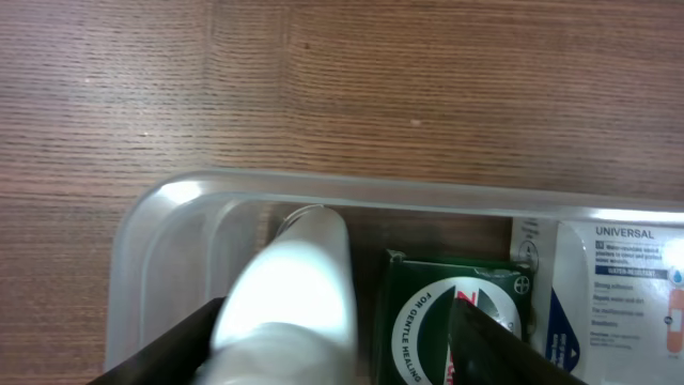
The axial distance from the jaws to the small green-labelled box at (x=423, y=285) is 1.7 in.
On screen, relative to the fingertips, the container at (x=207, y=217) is higher.
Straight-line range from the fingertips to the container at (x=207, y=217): 5.0 in.
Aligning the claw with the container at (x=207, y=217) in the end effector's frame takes 3.0 in to the left and 1.0 in down.
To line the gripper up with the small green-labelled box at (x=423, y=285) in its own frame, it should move 1.4 in to the right and 1.1 in down.
